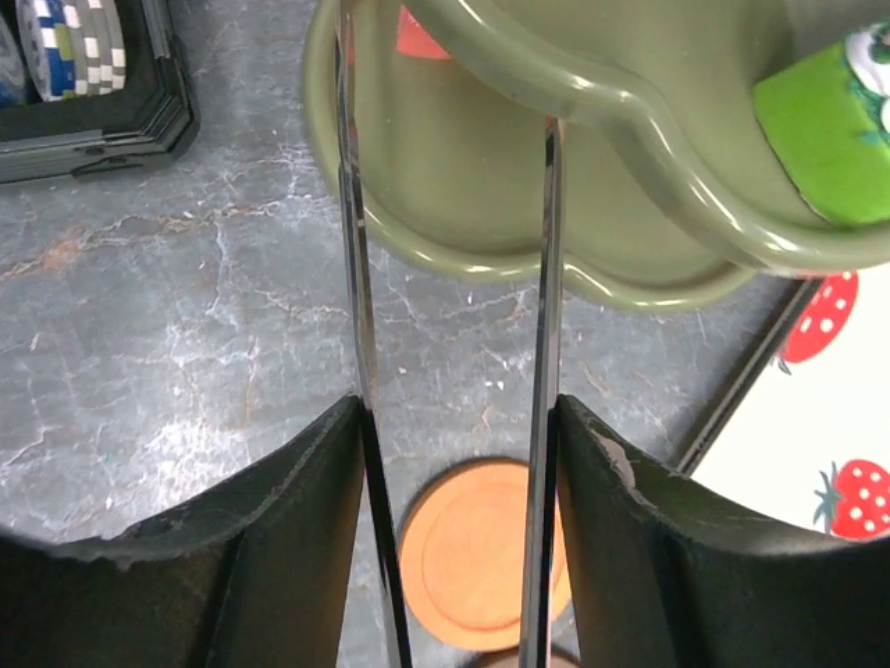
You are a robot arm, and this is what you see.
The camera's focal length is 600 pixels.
How far forward, along the gripper's axis, is the orange cookie at (462,550) from the tips of the jaws (centimeters)? Number only. 1.9
